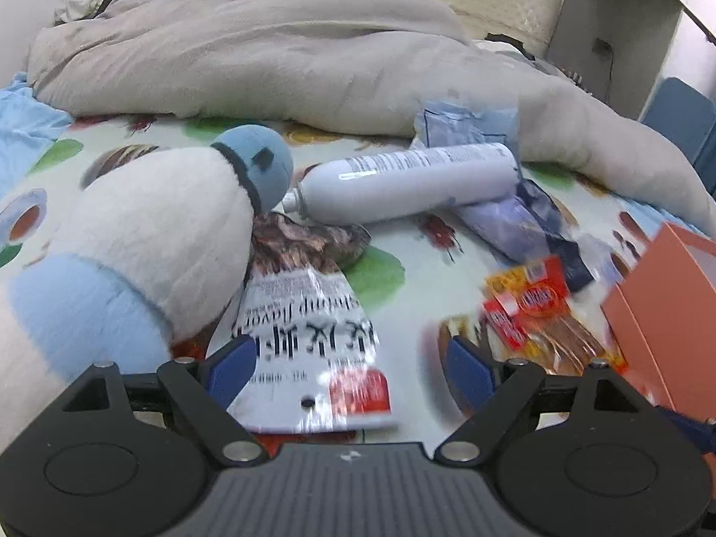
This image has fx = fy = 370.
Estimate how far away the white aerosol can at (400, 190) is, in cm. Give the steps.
Physical size ≈ 5.9 cm
Opposite edges: (393, 151), (405, 217)
Size in pixels = √((405 − 393)² + (217 − 151)²) = 67 px
Depth = focal length × physical size ÷ size in pixels = 370 × 5.9 ÷ 67 = 32.6 cm
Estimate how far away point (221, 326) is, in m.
0.205
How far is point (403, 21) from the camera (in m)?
0.534
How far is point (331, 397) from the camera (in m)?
0.188
